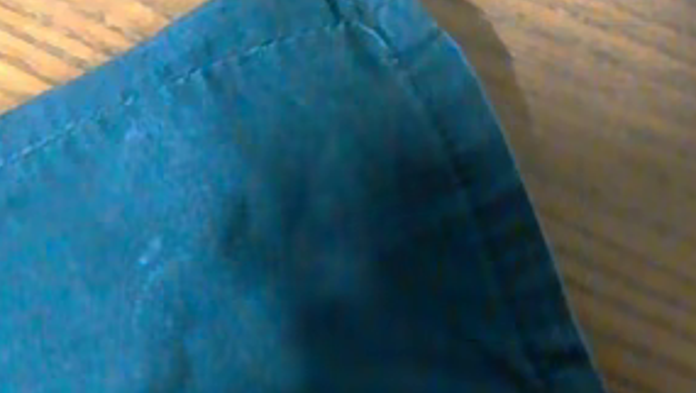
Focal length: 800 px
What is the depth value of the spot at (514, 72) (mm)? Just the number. 176
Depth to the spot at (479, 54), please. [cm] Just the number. 17.6
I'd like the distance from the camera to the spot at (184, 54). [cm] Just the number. 16.8
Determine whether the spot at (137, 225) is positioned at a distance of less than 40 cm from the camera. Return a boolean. true
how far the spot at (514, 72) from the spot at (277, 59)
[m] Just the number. 0.051
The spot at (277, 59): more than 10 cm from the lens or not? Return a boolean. true
